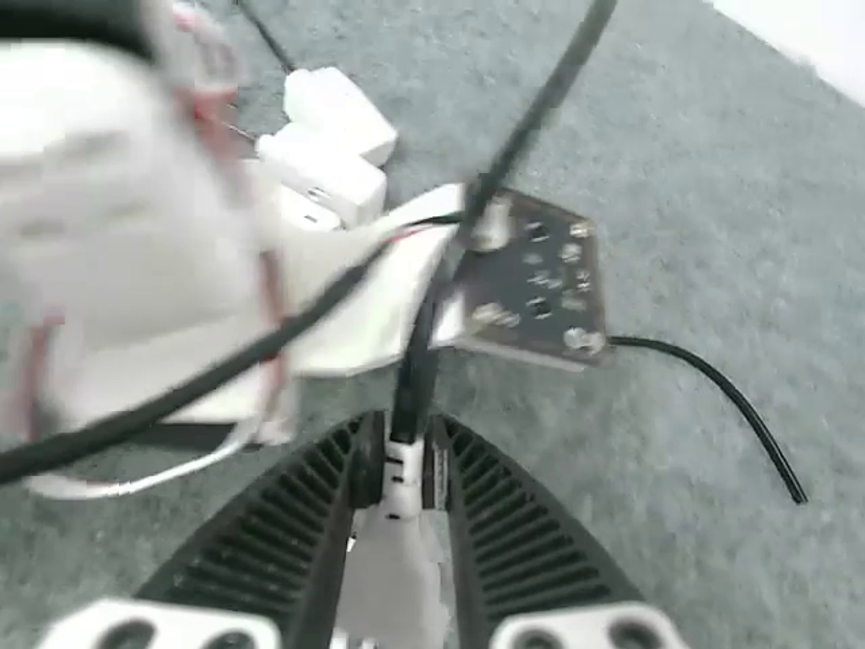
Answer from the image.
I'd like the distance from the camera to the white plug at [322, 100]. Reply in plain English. Estimated at 27.7cm.
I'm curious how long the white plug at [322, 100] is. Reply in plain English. 5.7cm, roughly.
